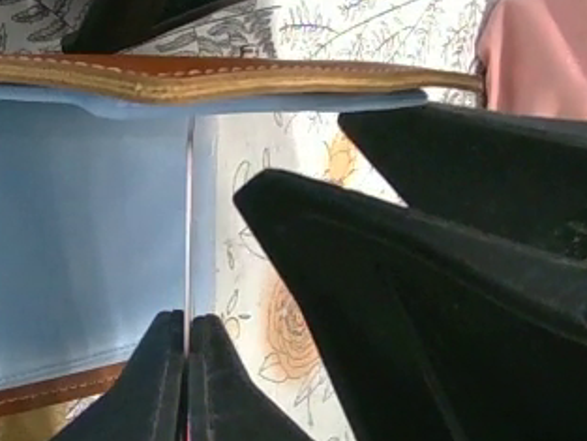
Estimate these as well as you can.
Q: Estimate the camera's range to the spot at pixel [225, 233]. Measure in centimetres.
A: 24.0 centimetres, roughly.
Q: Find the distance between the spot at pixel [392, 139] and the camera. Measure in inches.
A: I'd estimate 8.1 inches.
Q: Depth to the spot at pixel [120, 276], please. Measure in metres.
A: Close to 0.198 metres.
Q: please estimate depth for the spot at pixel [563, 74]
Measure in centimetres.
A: Its depth is about 35.9 centimetres.
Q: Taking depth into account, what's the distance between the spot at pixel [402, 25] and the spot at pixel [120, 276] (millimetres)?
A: I'd say 170 millimetres.
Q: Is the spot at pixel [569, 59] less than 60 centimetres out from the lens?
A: yes
